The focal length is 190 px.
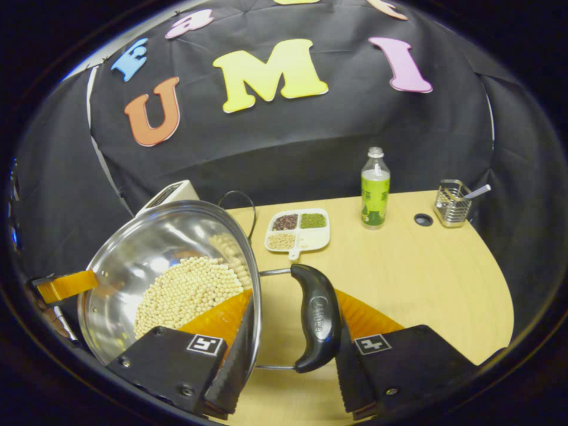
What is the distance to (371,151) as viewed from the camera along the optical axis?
34.7cm

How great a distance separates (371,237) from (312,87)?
545 mm

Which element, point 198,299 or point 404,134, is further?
point 404,134

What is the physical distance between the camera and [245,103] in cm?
54.1

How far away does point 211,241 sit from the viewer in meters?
0.21

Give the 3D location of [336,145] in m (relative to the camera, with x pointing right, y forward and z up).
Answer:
(0.178, 0.595, 0.260)

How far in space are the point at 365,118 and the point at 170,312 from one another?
2.396 ft

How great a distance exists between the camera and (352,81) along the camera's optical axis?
451mm

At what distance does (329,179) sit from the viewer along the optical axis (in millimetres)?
670

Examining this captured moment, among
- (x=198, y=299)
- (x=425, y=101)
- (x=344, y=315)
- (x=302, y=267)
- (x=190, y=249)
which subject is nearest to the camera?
(x=344, y=315)

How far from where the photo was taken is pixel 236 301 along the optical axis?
0.371 feet

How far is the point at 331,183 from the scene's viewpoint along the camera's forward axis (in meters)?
0.68

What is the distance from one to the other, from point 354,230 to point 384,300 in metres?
0.22

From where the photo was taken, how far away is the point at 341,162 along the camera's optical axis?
2.057 ft

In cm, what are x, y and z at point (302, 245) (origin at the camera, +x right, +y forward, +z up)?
(4.3, 43.2, -8.4)

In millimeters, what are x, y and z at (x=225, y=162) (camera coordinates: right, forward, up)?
(-218, 667, 215)

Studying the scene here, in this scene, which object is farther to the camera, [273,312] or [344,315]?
[273,312]

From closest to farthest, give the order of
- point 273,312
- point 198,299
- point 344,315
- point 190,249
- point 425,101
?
point 344,315, point 198,299, point 190,249, point 273,312, point 425,101

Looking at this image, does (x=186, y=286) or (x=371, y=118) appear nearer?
(x=186, y=286)

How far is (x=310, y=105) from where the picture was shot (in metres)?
0.53

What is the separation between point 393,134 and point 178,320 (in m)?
0.77

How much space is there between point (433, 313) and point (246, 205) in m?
0.73

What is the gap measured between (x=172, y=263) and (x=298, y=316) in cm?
23.1
